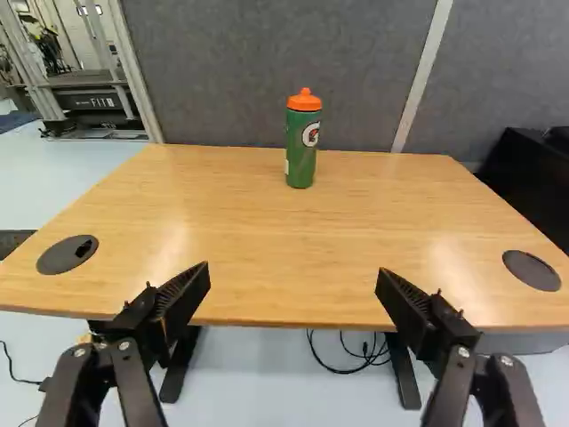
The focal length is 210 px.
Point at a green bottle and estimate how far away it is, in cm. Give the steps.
Pixel: (305, 107)
Edge pixels: (287, 136), (318, 139)
Apparent size = √((318 - 287)² + (139 - 136)²) = 31 px
True size ≈ 6.7 cm
Depth = focal length · true size / apparent size = 210 · 6.7 / 31 = 45.4 cm
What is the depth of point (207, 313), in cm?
28.7
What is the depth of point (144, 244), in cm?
38.1
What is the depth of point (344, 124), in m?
0.72
